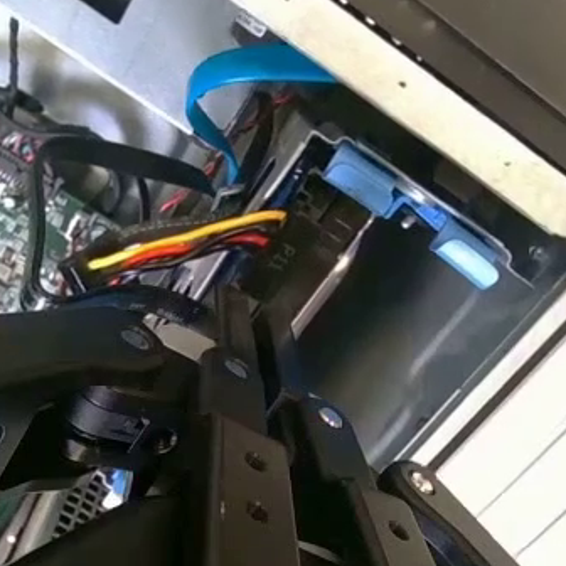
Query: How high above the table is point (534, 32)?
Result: 16.6 cm
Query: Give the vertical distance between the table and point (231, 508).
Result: 24.2 cm
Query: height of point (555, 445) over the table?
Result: 0.0 cm
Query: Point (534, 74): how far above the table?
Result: 16.7 cm
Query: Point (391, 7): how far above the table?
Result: 16.5 cm
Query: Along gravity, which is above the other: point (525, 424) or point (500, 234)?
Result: point (500, 234)
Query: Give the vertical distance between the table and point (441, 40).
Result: 16.6 cm
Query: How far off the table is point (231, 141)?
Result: 10.1 cm
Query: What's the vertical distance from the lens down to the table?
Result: 30.7 cm
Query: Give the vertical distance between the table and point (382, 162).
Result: 15.3 cm
